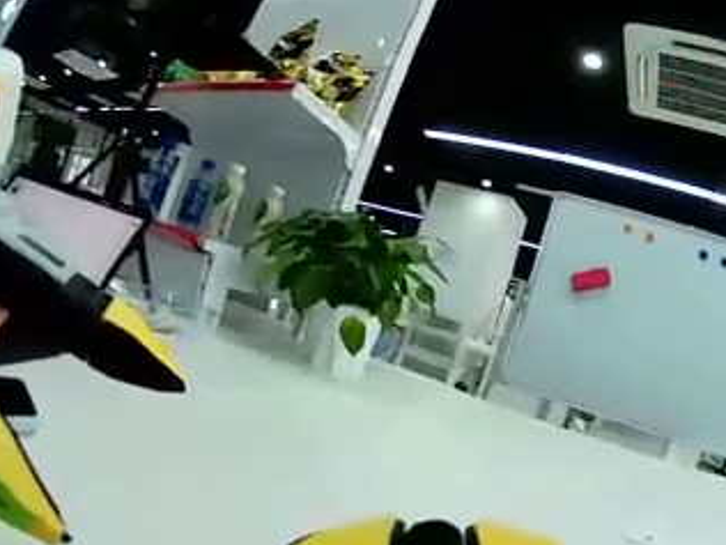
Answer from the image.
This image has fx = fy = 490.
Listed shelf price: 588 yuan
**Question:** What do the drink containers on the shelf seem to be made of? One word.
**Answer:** Plastic

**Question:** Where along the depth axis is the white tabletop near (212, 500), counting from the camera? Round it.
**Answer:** Around 31 cm

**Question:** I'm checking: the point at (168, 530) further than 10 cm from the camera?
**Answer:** Yep

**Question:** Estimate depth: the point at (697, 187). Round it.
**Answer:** Around 342 cm

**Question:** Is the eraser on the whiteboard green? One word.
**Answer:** Red

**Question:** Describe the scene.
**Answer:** This is a tilted view of an indoor workspace with a dark ceiling and bright strip lighting. A leafy plant in a pale pot stands by a white table, with shelves of bottles and snack packets behind it and a whiteboard to the right. Black and yellow gripper parts show at the edges of the view.

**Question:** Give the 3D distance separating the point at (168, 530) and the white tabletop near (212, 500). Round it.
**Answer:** Around 6 cm

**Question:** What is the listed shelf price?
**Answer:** 588 yuan

